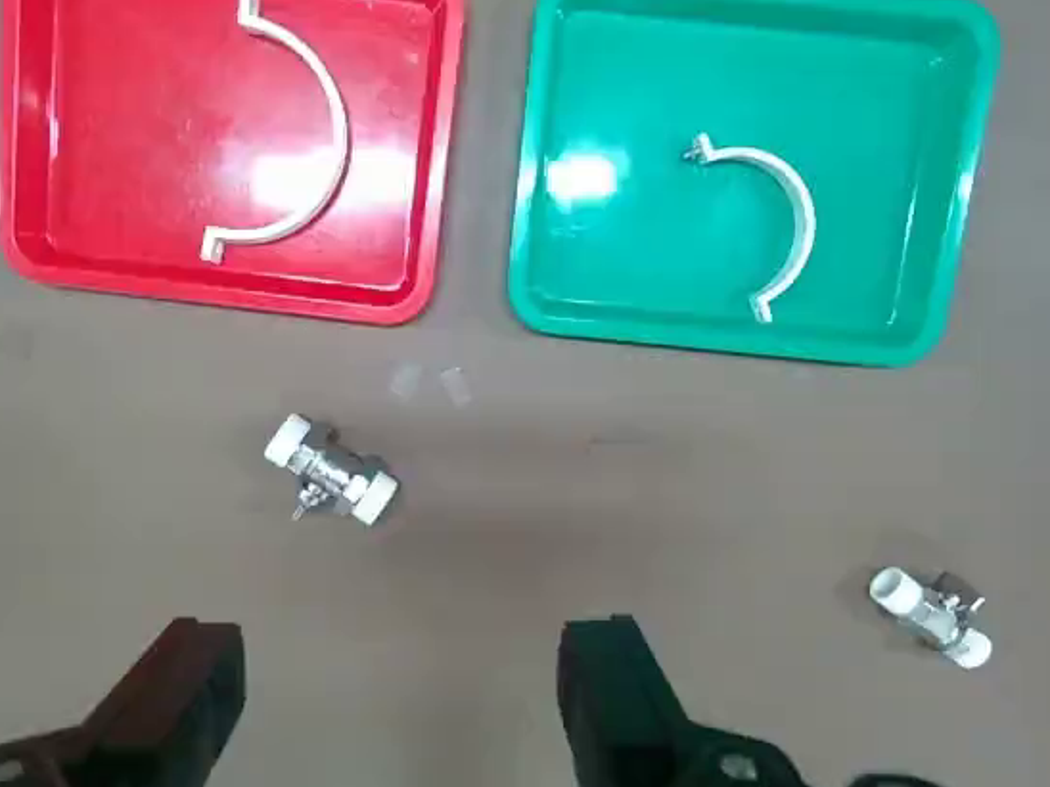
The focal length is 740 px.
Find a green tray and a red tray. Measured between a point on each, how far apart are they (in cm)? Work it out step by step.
Green tray: at (863, 85), depth: about 55.0 cm
Red tray: at (156, 123), depth: about 56.3 cm
Offset across the image: about 53.4 cm
Depth offset = 56.3 - 55.0 = 1.3 cm
Distance = sqrt(offset across the image^2 + depth offset^2) = sqrt(53.4^2 + 1.3^2) = 53.4 cm
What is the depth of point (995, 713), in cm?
63.2
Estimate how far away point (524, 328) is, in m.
0.585
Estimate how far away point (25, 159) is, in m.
0.552
